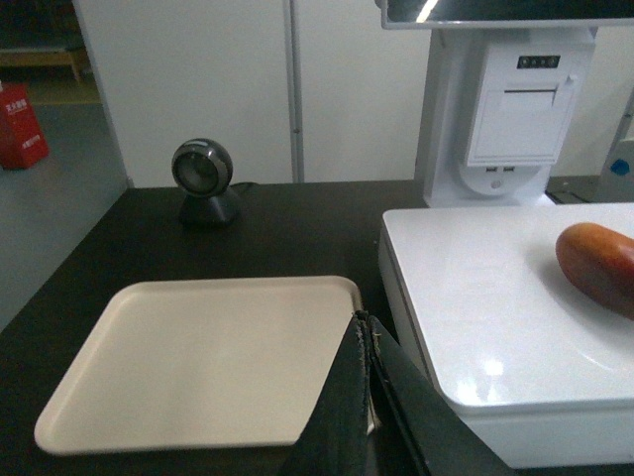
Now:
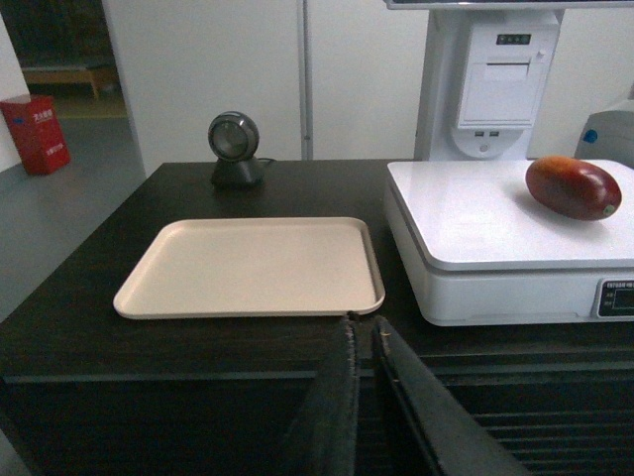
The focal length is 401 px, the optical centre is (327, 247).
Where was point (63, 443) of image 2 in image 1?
out of view
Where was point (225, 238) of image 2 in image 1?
[189, 307]
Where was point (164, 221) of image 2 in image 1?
[119, 282]
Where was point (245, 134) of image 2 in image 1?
[214, 167]
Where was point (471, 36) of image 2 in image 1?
[485, 58]
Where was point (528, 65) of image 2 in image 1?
[555, 92]
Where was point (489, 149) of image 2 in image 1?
[503, 185]
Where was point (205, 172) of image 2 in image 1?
[173, 204]
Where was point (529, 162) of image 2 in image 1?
[552, 205]
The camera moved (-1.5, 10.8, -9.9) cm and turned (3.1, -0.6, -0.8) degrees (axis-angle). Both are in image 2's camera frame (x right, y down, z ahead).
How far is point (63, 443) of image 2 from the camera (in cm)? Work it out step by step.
Same point in image 1: out of view, so can't triangulate
Estimated depth ≈ 40.5 cm
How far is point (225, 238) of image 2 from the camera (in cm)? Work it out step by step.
Same point in image 1: (189, 307)
Lens distortion: small
With the camera's turn undone = (189, 307) rotated by (-3.1, 0.6, 0.8) degrees = (191, 327)
Disparity in y = 327 − 238 = 89 px
Pixels from centre = 327 − 247 = 80 px
Depth = (focal length × move down − pixels from centre × move ahead) / disparity = (401 × 10.8 − 80 × (-9.9)) / 89 = (4330.8 − (-792)) / 89 = 5122.8 / 89 = 57.6 cm
